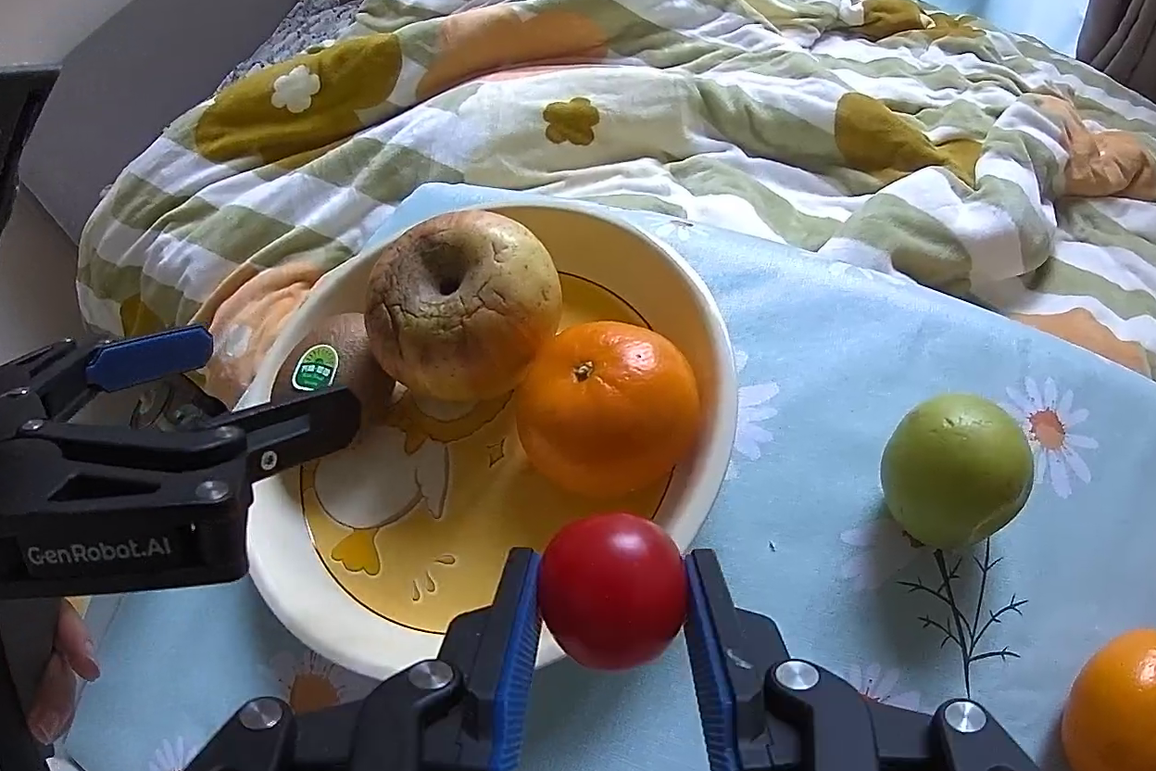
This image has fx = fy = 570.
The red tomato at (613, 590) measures 3cm across.
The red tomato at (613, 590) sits 10cm from the camera.
